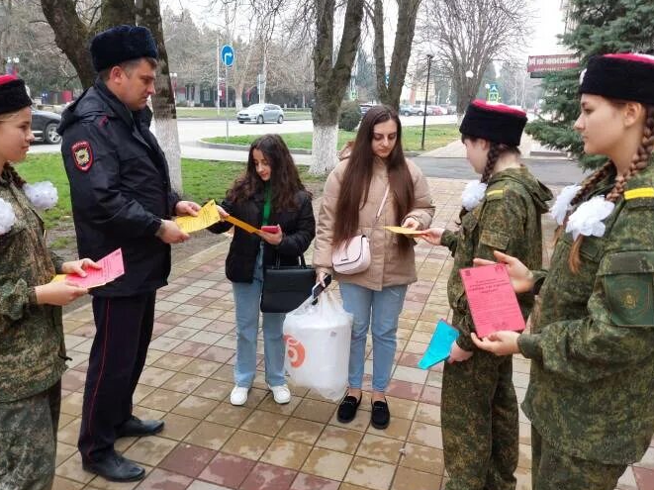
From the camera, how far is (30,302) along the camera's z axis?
6.12 feet

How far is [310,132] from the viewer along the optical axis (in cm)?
2758

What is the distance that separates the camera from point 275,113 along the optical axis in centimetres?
3428

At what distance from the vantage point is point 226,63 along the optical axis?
47.8 feet

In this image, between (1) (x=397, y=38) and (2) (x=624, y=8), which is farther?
(1) (x=397, y=38)

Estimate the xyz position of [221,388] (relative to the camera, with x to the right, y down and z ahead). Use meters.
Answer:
(-0.73, 0.98, 3.78)

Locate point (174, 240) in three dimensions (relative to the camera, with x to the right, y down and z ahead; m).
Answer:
(-0.75, -0.03, 2.69)

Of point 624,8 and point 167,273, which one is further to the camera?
point 624,8

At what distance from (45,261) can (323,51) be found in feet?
36.5

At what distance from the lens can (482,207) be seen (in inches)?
86.9

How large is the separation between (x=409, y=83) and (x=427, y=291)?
5244 centimetres

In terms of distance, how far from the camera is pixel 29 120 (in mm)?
1946

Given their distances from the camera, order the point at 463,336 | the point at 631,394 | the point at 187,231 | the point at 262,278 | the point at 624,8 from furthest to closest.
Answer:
the point at 624,8 > the point at 262,278 > the point at 187,231 > the point at 463,336 > the point at 631,394

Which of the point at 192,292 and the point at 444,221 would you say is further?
the point at 444,221

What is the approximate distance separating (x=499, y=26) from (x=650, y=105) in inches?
1515

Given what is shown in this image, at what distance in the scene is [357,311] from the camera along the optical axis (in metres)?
3.37

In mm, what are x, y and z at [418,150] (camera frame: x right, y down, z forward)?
(3506, -3643, 21319)

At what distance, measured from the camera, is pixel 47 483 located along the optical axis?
2.08 meters

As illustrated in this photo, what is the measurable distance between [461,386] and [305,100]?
210ft

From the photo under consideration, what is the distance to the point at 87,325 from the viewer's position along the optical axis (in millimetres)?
4670

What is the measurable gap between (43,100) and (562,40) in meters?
41.7

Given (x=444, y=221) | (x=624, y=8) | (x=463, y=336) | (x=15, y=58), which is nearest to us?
(x=463, y=336)

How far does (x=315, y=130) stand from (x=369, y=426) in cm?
996
